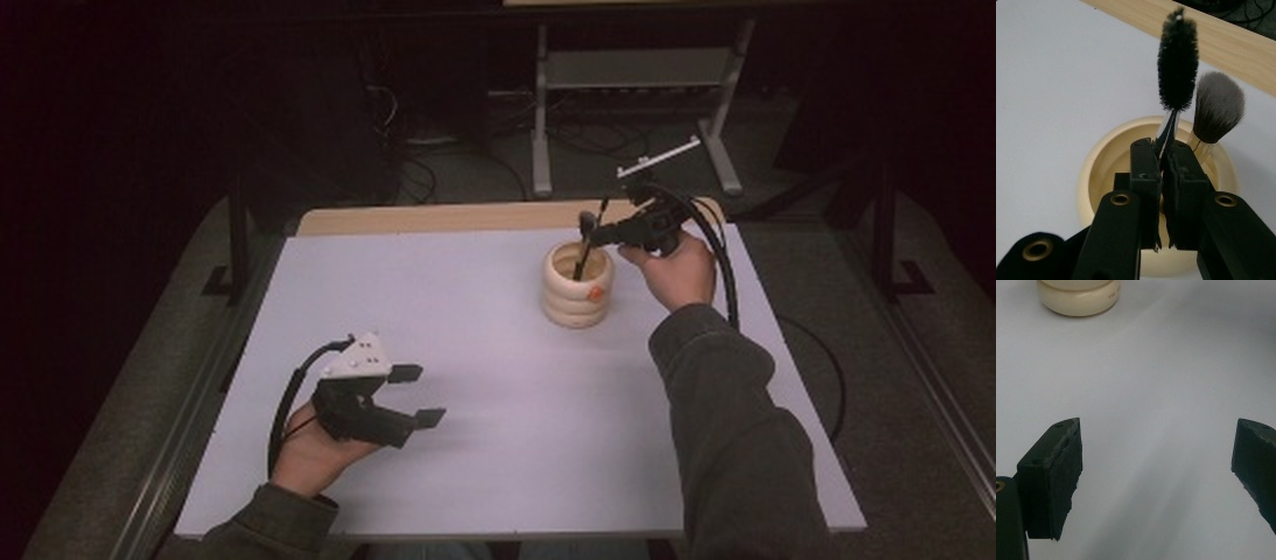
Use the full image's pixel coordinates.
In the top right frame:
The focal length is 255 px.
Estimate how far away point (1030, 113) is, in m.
0.333
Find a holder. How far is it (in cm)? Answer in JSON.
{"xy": [1100, 169], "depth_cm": 17.4}
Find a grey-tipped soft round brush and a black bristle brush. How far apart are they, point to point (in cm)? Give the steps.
Grey-tipped soft round brush: pixel (1218, 106), depth: about 11.1 cm
Black bristle brush: pixel (1177, 57), depth: about 8.0 cm
Difference across the image: about 2.6 cm
Depth difference = 11.1 - 8.0 = 3.1 cm
Distance = sqrt(difference across the image^2 + depth difference^2) = sqrt(2.6^2 + 3.1^2) = 4.0 cm
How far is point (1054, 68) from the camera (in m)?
0.363
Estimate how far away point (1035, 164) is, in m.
0.294
